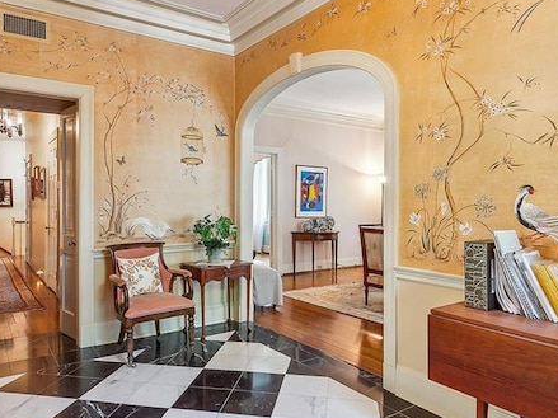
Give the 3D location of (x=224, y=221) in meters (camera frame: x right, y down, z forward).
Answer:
(-0.55, 0.13, 4.08)

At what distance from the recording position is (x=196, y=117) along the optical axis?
14.1 feet

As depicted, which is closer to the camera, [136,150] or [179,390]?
[179,390]

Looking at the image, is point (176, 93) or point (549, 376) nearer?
point (549, 376)

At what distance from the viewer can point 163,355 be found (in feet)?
11.3

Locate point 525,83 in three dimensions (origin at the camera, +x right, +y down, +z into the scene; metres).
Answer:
(1.26, -0.64, 2.13)

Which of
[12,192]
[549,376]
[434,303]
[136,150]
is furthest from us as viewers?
[12,192]

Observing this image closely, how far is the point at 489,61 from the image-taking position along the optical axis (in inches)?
89.5

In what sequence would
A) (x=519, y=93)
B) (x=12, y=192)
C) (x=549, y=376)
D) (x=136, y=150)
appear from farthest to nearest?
(x=12, y=192) > (x=136, y=150) > (x=519, y=93) > (x=549, y=376)

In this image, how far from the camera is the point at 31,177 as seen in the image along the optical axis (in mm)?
7492

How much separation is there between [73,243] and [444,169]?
129 inches

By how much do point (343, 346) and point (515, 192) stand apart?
6.81 feet

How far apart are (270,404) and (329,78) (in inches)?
173

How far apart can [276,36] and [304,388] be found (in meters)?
3.06

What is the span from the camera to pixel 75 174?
12.2 ft

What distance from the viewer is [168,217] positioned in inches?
162

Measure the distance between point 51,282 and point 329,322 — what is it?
13.8 ft

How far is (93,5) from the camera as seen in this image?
3575mm

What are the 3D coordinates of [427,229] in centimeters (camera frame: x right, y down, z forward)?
(93, 13, 260)

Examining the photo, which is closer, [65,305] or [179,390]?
[179,390]

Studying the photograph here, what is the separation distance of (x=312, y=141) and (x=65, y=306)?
5.00 m

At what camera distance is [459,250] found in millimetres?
2424

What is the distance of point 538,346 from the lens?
5.25 feet
